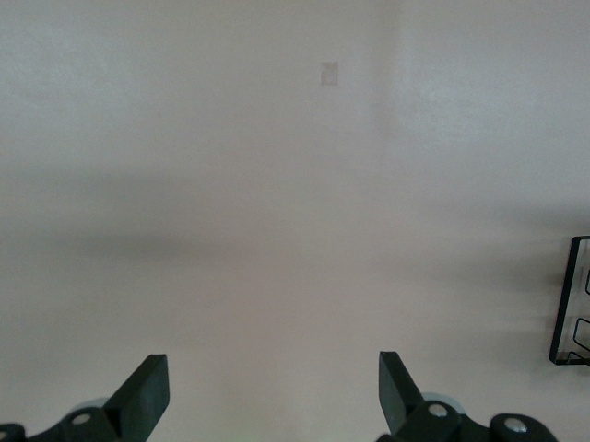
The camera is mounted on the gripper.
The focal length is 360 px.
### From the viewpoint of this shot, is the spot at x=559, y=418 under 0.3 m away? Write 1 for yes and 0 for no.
0

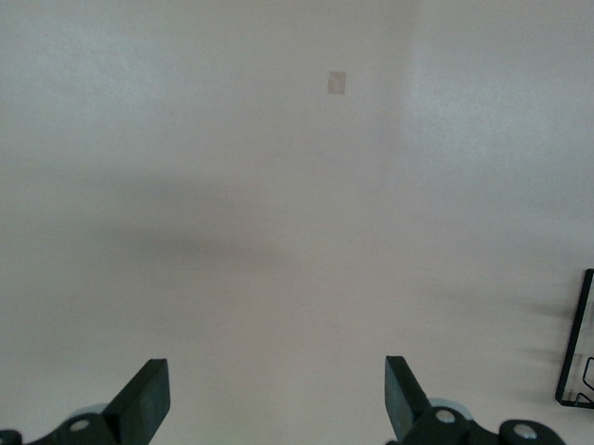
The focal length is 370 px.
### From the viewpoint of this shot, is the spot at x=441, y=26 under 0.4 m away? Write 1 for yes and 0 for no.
0

